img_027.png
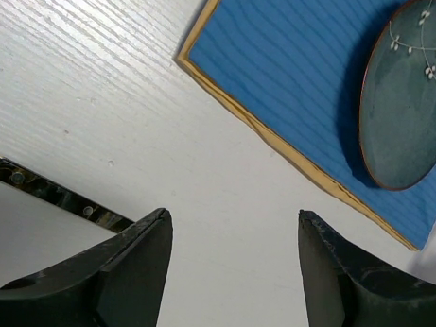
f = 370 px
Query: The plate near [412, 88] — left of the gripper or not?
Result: no
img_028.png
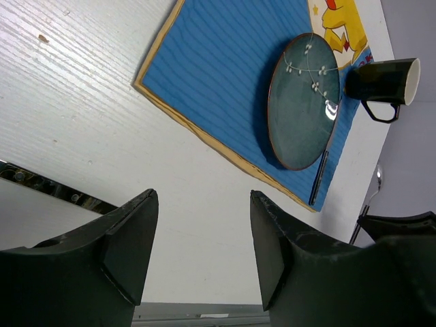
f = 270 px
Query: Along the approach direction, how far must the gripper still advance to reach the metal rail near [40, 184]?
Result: 44 mm
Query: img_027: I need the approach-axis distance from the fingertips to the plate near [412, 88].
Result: 271 mm
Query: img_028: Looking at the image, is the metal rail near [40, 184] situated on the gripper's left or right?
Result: left
